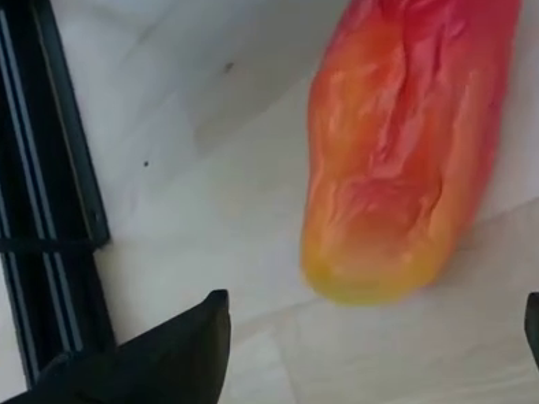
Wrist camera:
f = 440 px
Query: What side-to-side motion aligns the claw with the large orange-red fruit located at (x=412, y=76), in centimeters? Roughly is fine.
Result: 1 centimetre right, roughly.
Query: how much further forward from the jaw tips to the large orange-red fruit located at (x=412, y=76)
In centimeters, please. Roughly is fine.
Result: Around 3 centimetres forward.
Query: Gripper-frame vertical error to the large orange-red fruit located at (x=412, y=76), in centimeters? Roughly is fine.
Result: About 5 centimetres up.
